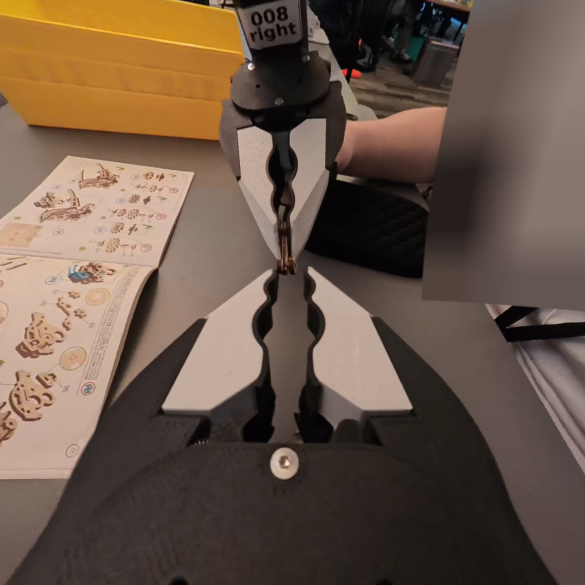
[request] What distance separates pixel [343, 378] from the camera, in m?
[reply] 0.072
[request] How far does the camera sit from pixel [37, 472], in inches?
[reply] 5.3
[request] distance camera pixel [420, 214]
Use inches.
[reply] 11.9
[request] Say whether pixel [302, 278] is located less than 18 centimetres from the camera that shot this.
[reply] no
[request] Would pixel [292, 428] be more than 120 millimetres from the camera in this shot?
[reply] yes
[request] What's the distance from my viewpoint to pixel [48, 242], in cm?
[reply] 21.5
